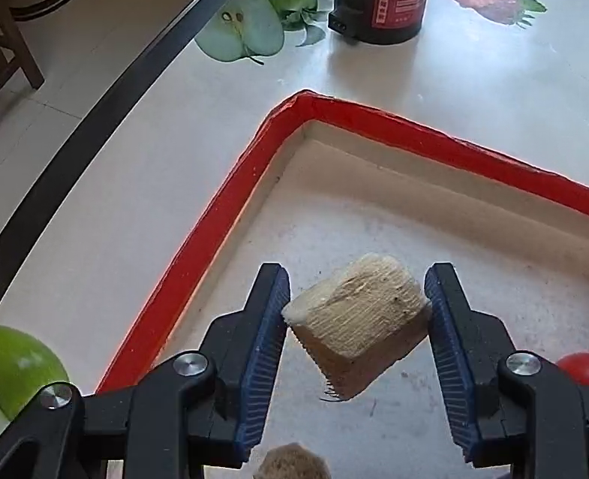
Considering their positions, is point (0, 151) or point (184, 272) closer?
point (184, 272)

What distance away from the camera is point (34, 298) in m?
0.170

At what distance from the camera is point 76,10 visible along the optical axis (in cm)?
147.7

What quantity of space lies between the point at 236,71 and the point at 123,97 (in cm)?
6.3

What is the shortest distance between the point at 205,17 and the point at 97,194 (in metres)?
0.121

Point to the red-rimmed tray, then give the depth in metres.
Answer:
(453,144), 0.183 metres

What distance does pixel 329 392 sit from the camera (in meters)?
0.168

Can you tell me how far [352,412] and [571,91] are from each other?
0.221m

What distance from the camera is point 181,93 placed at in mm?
216

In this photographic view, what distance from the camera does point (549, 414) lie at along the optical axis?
0.066 metres

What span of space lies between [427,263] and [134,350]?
120 mm

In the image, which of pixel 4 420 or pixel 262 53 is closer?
pixel 4 420

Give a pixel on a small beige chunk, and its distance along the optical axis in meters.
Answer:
(292,475), 0.132 meters

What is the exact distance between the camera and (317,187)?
208mm

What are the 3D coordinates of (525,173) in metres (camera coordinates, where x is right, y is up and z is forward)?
(0.097, 0.026, 0.177)

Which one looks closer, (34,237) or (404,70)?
(34,237)

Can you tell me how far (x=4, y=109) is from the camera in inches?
49.80

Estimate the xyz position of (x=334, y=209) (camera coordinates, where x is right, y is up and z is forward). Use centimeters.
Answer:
(1.7, 1.3, 20.3)

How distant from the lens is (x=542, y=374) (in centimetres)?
7.5
